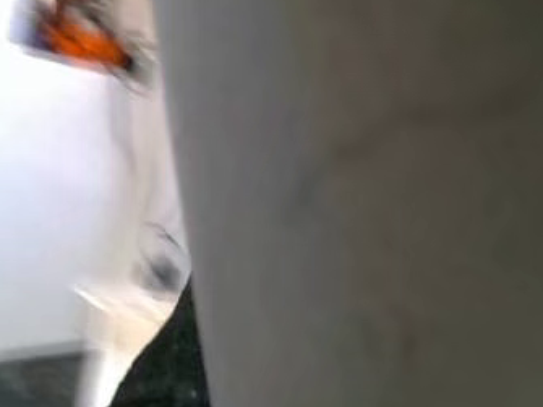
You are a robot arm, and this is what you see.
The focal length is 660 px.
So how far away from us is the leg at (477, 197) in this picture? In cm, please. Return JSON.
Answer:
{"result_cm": 4.9}
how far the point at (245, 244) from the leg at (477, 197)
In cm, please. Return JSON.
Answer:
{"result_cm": 2.3}
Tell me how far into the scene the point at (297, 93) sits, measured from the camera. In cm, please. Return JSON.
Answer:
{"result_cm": 5.3}
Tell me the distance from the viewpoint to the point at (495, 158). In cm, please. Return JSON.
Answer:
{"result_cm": 4.8}
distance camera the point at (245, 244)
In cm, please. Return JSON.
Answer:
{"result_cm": 6.2}
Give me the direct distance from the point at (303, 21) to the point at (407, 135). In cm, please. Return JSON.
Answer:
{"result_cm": 1.2}
